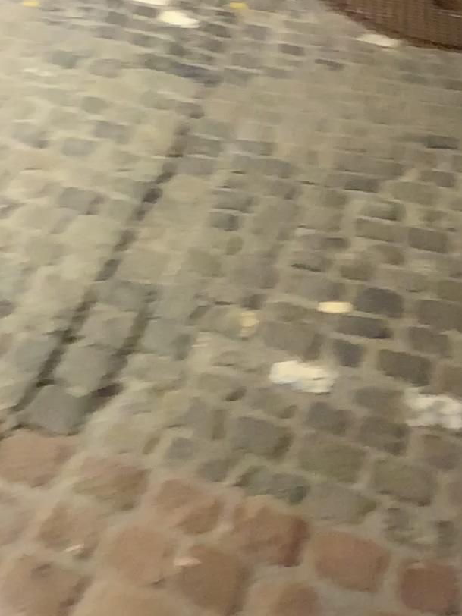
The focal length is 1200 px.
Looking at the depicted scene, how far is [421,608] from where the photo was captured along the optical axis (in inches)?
65.3

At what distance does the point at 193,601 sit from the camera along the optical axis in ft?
5.26

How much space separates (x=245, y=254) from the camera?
7.59 ft

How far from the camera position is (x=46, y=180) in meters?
2.42

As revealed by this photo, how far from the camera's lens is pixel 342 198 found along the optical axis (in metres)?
2.54

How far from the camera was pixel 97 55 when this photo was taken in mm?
2963

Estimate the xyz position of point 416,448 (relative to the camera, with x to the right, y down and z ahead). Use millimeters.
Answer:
(282, 213, 1925)

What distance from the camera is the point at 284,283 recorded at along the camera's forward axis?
7.38 feet

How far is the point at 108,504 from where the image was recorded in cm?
173

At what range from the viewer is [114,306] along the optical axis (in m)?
2.12
